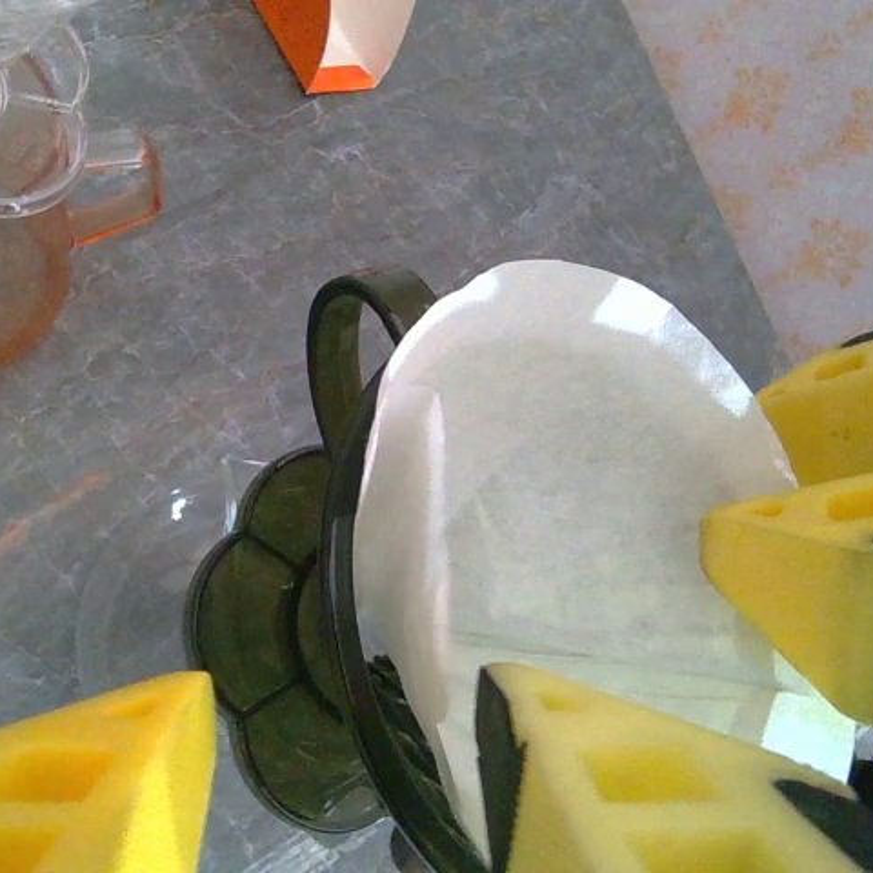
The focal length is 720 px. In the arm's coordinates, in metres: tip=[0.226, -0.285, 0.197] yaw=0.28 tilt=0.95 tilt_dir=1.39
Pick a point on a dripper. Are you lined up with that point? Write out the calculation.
Dripper: pixel (264, 637)
Spot straight below the gripper: (343, 703)
Error right in the picture ≈ 0.021 m (as if seen from straight overhead; perspective puts the point's pixel left of the landing spot)
Error up in the picture ≈ 0.015 m
Picture right, in the arm's axes = (cos(yaw), sin(yaw)) = (cos(0.28), sin(0.28)) = (0.961, 0.276)
Picture up, in the arm's axes = (-sin(yaw), cos(yaw)) = (-0.276, 0.961)
Move = error right × picture right + error up × picture up = 0.021 × (0.961, 0.276) + 0.015 × (-0.276, 0.961) = (0.016, 0.020) m
New position = tip + move = (0.226, -0.285) + (0.016, 0.020) = (0.242, -0.265) m
Length of the move = √(0.016² + 0.020²) = 0.026 m
Lined up (within 0.02 m)? 0.026 ≥ 0.02, so no
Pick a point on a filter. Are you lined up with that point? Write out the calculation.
Filter: pixel (564, 473)
Spot straight below the gripper: (343, 703)
Error right in the picture ≈ 0.059 m
Error up in the picture ≈ 0.043 m
Picture right, in the arm's axes = (cos(yaw), sin(yaw)) = (cos(0.28), sin(0.28)) = (0.961, 0.276)
Picture up, in the arm's axes = (-sin(yaw), cos(yaw)) = (-0.276, 0.961)
Move = error right × picture right + error up × picture up = 0.059 × (0.961, 0.276) + 0.043 × (-0.276, 0.961) = (0.045, 0.058) m
New position = tip + move = (0.226, -0.285) + (0.045, 0.058) = (0.271, -0.227) m
Length of the move = √(0.045² + 0.058²) = 0.073 m
Lined up (within 0.02 m)? 0.073 ≥ 0.02, so no
